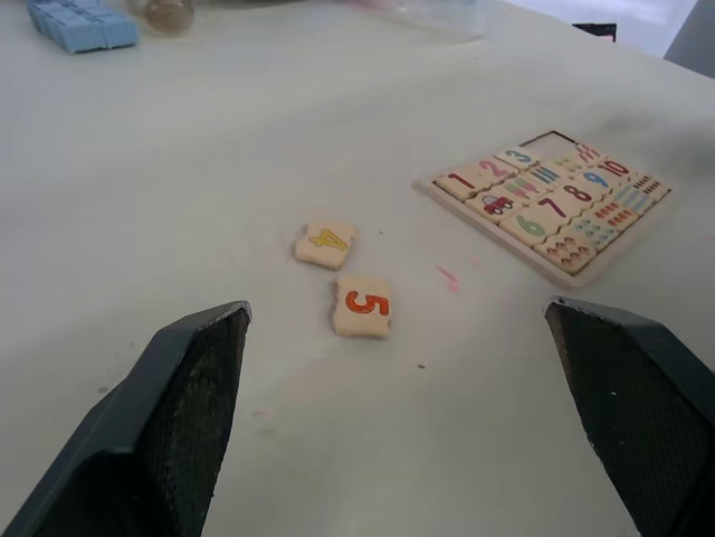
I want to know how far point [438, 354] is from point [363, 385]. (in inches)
~1.6 inches
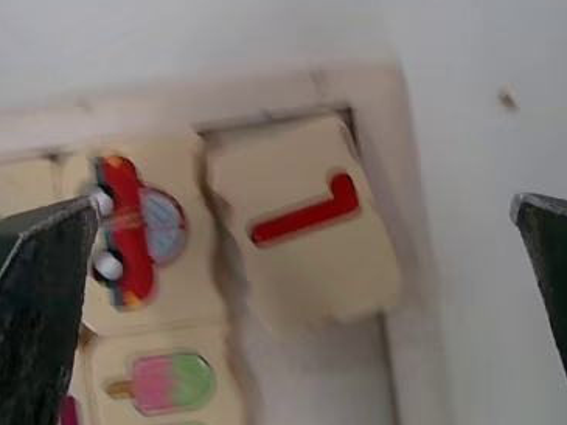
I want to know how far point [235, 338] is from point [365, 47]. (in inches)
~2.4 inches
